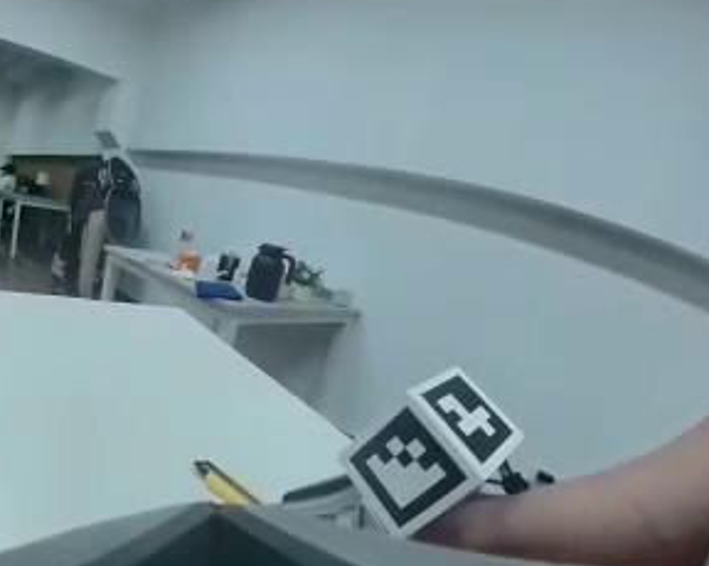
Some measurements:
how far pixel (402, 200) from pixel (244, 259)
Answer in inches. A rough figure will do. Approx. 42in
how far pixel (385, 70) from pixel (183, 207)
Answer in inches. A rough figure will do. Approx. 69in
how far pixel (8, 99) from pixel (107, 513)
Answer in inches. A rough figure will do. Approx. 263in
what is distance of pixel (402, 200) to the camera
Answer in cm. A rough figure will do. Approx. 196cm
